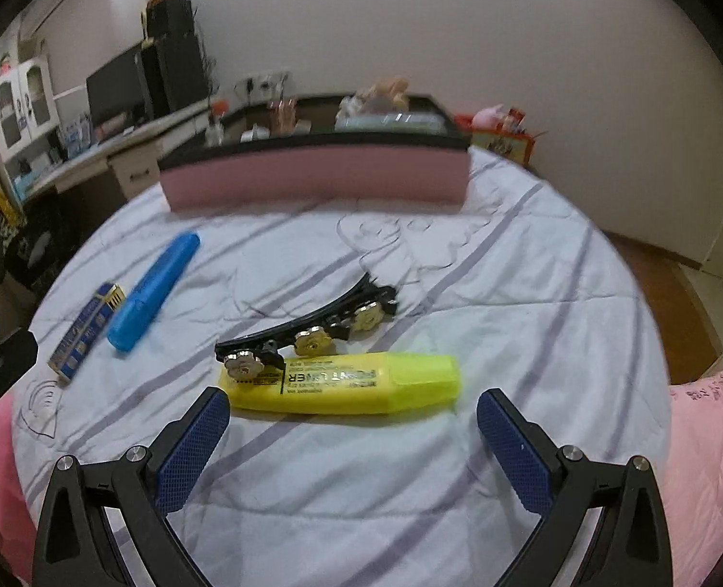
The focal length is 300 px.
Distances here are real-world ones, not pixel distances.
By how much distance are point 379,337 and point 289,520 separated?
0.292 feet

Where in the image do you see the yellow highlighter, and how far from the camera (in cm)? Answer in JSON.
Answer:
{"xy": [343, 384], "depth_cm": 10.8}

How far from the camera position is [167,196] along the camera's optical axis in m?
0.231

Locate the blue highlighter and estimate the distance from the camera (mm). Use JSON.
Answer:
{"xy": [153, 290], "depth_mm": 149}

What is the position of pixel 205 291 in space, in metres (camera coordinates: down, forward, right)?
(-0.002, 0.161, -0.094)

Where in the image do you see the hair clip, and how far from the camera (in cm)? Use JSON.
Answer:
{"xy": [309, 336], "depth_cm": 11.7}

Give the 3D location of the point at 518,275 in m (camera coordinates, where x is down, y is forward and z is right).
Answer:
(-0.012, 0.162, 0.095)

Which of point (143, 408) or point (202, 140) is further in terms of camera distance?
point (202, 140)

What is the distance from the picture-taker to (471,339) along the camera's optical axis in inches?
5.21

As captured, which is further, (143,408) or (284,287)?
(284,287)

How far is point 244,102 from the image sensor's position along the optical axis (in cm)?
110.6

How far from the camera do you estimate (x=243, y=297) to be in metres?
0.157

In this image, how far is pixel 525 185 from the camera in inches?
9.91

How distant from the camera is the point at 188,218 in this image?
0.226m

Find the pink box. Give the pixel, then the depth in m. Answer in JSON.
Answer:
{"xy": [314, 175], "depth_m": 0.220}

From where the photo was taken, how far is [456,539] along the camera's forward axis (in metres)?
0.072

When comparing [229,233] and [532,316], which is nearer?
[532,316]

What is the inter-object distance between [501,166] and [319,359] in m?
0.293

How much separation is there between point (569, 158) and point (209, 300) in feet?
5.575

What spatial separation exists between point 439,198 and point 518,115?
127.5 cm

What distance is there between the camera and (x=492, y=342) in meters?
0.130
